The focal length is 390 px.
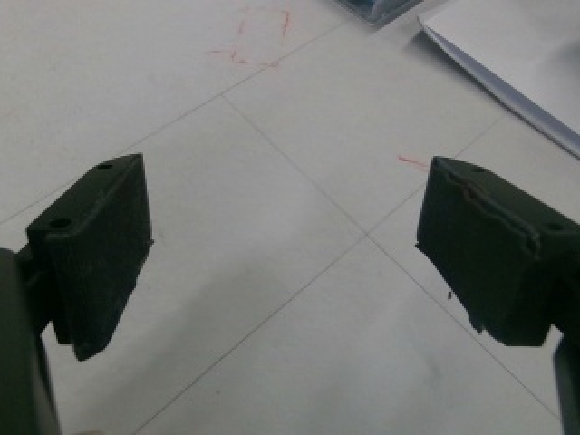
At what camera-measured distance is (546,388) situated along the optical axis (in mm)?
134

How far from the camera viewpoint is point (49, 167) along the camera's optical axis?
0.499 ft

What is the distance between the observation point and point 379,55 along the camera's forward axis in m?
0.202

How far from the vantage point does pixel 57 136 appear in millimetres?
160

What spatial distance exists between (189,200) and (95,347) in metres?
0.081

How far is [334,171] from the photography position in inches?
6.53

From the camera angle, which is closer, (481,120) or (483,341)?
(483,341)

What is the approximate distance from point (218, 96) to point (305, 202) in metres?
0.066

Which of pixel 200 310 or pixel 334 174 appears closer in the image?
pixel 200 310

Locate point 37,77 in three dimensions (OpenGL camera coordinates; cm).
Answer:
(-11.9, 6.6, -17.3)

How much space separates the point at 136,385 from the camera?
119mm

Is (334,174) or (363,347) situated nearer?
(363,347)

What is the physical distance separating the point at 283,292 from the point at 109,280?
0.069 m

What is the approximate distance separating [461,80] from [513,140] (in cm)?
3.9

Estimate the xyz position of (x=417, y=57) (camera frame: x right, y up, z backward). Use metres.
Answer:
(0.064, 0.081, -0.204)

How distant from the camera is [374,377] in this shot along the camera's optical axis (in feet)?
0.425

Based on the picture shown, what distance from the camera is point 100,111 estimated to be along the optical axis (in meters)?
0.168

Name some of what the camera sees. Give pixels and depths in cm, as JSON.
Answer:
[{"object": "paper sheet", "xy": [548, 75], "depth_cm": 19.2}]
